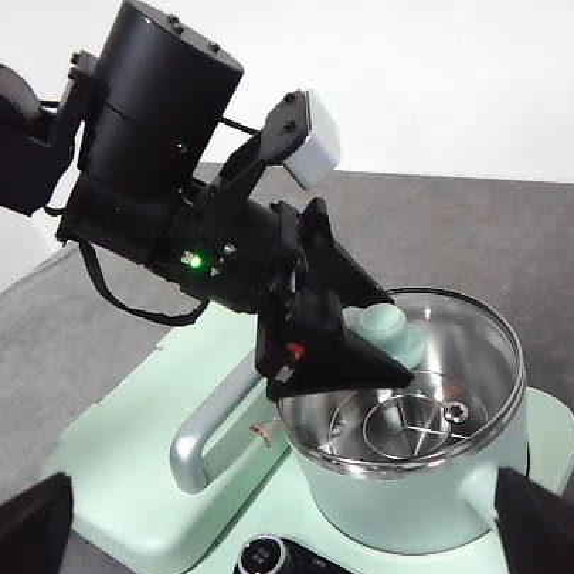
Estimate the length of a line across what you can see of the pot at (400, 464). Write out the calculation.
True span ~ 16.4 cm
Edge pixels: (328, 518), (516, 337)
Apparent span = sqrt((516 - 328)**2 + (518 - 337)**2) = 261 px
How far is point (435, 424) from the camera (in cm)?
42.5
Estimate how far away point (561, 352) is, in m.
0.56
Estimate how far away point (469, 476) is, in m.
0.35
